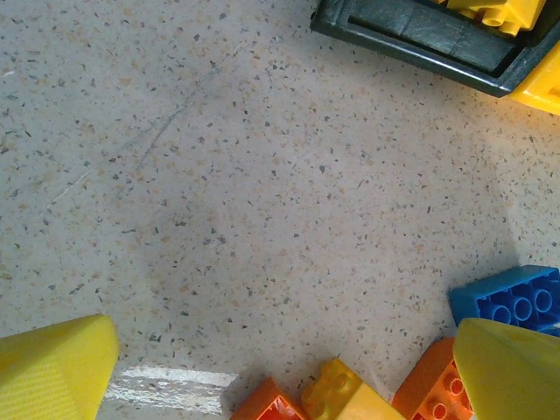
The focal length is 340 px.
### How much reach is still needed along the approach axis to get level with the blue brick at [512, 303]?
8.3 centimetres forward.

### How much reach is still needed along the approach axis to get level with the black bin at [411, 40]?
12.4 centimetres forward.

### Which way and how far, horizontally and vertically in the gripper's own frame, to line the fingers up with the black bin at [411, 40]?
The sideways and vertical offset from the gripper's axis to the black bin at [411, 40] is 6.3 centimetres right and 7.1 centimetres up.

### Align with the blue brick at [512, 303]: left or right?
Hmm, right.

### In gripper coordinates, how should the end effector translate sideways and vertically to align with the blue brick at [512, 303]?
The gripper should go 13.1 centimetres right and 6.3 centimetres down.

